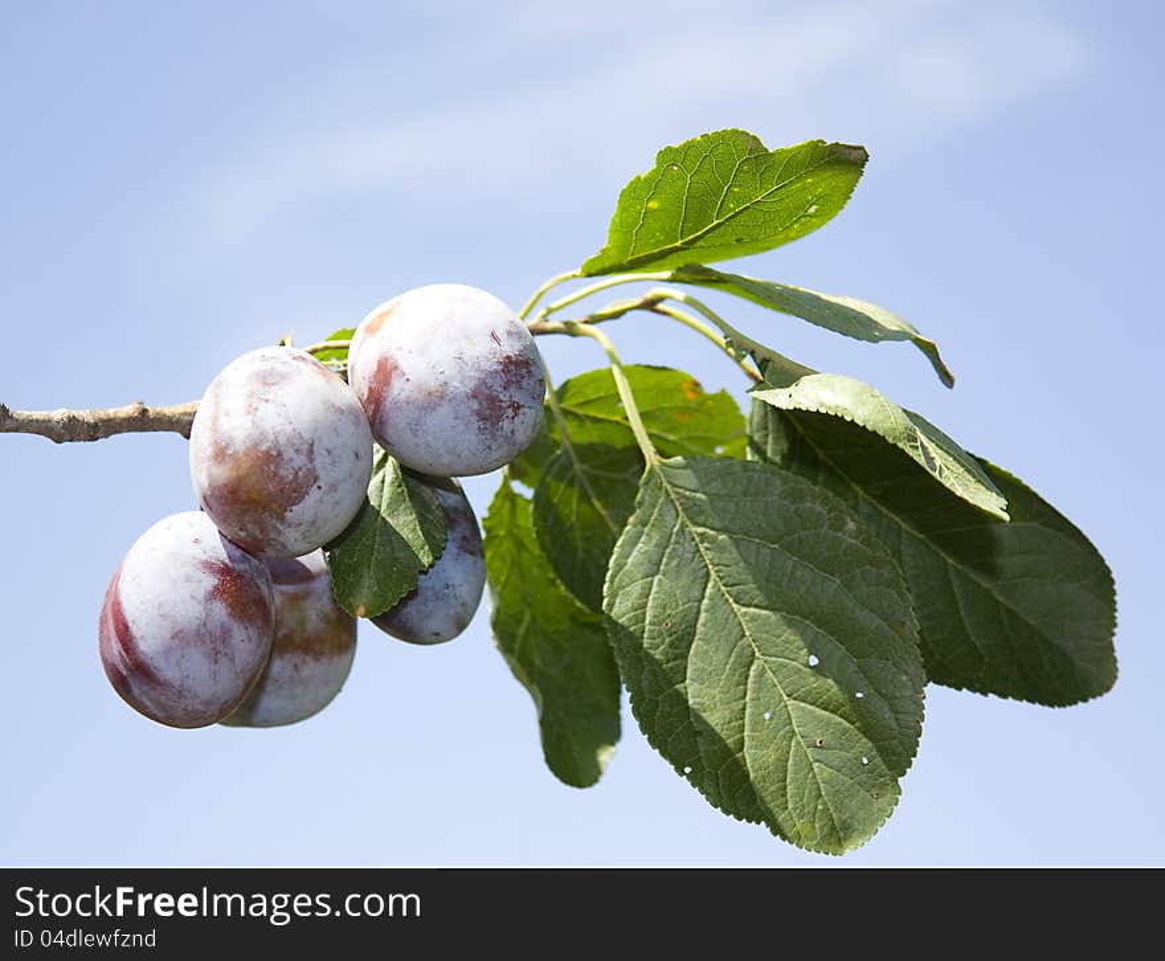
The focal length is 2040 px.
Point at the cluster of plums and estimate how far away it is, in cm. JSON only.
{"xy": [301, 495], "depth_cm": 39.6}
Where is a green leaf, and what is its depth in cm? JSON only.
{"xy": [767, 649], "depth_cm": 43.1}
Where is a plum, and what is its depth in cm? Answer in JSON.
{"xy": [186, 622], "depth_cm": 40.9}
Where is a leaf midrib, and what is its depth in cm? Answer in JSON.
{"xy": [756, 658], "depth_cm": 43.0}
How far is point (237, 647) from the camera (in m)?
0.412
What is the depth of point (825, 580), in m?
0.437
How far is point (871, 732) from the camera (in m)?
0.426
